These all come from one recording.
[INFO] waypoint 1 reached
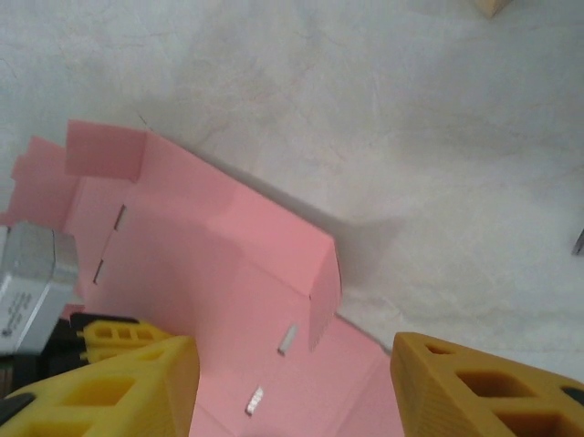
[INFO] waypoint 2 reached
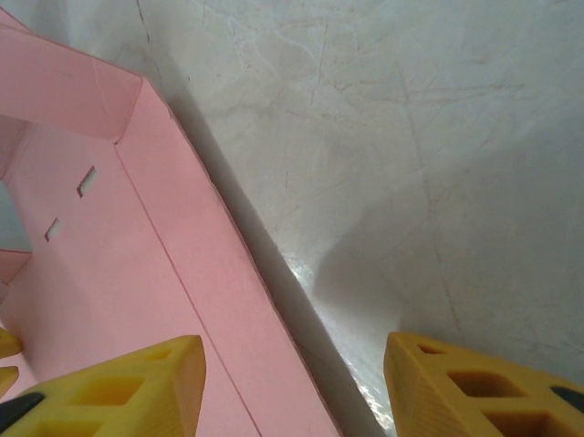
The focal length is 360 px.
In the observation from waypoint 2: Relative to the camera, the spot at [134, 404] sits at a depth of 6 centimetres.
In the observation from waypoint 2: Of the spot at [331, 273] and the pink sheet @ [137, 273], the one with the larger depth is the pink sheet @ [137, 273].
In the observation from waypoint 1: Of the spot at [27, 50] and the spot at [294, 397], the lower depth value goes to the spot at [294, 397].
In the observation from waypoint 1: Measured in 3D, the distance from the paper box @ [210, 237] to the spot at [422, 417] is 17 centimetres.
